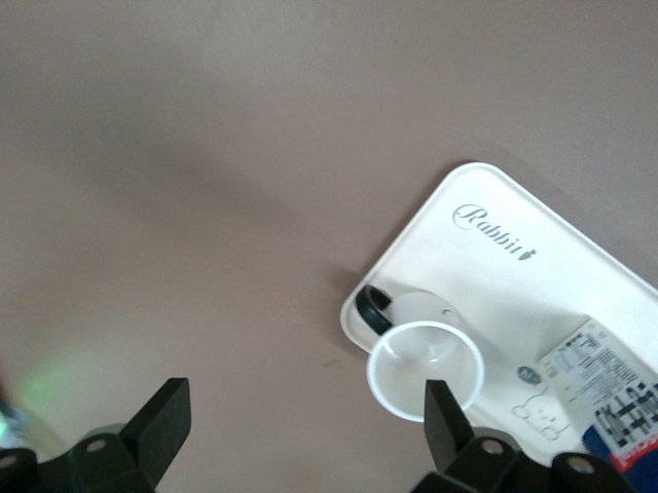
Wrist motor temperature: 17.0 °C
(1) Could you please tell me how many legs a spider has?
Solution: A spider has eight legs.
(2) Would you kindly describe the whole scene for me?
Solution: A white tray with rounded corners and rabbit-themed decoration lies on a plain beige-grey surface. A white cup with a dark handle and a printed package rest on it, partly behind the gripper. The black jaws of the gripper reach in from the bottom edge, and there is a faint green glow at the lower left.
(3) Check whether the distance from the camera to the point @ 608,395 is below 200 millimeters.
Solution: nope
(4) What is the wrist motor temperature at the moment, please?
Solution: It is 17.0 °C.
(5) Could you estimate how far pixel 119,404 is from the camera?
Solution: 489 millimeters
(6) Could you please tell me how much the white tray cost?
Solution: Sorry, I can't tell its price from a photo.
